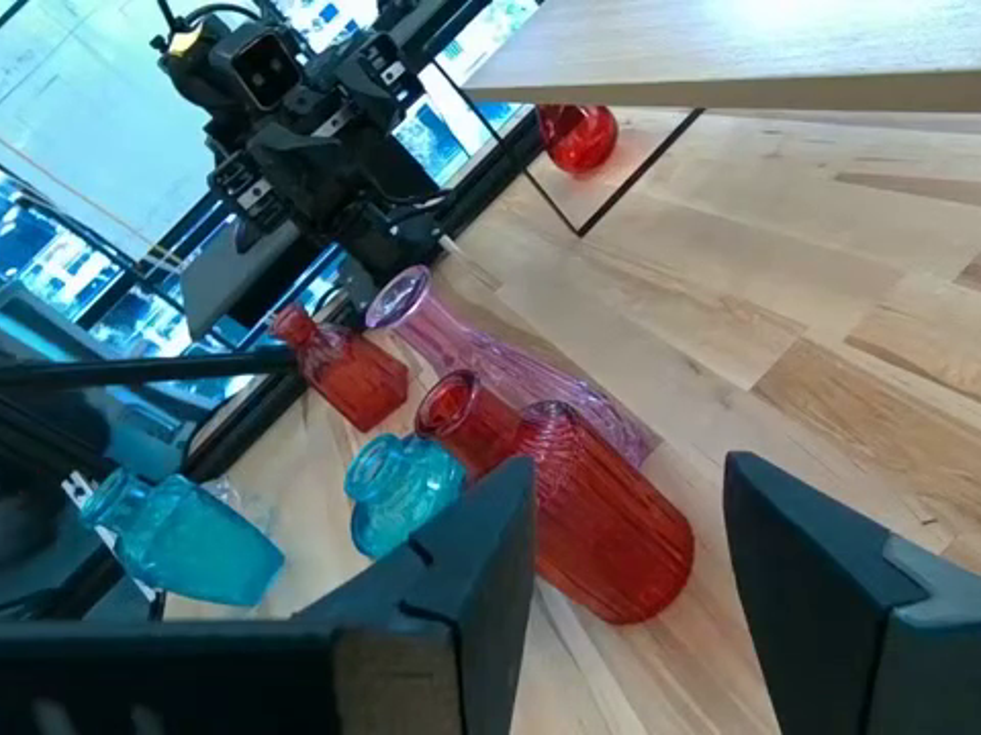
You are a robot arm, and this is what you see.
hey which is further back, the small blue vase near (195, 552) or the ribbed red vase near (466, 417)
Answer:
small blue vase
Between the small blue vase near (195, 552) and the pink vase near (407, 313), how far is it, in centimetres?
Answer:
31.1
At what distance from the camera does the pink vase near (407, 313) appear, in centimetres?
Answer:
26.6
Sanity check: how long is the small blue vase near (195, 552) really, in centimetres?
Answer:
13.4
